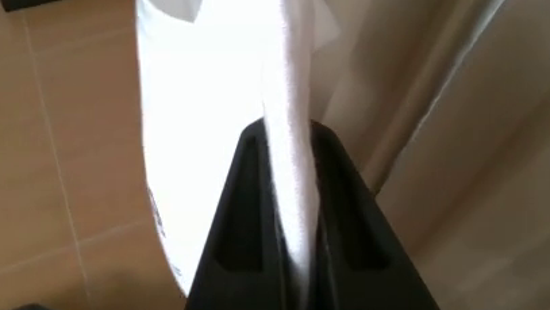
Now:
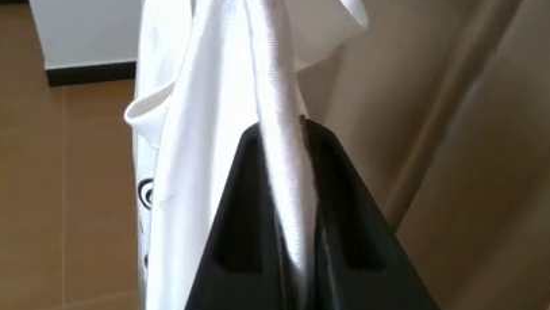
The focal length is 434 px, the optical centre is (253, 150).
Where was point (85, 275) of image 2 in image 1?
[92, 211]
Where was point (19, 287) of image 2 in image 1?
[28, 232]
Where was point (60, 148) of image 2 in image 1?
[34, 81]
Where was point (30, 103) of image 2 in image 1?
out of view
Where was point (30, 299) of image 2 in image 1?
[42, 242]
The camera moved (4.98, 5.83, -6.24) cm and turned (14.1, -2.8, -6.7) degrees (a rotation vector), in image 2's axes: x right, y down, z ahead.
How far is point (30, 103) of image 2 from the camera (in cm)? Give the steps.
In image 1: out of view, so can't triangulate
Estimated depth ≈ 172.2 cm
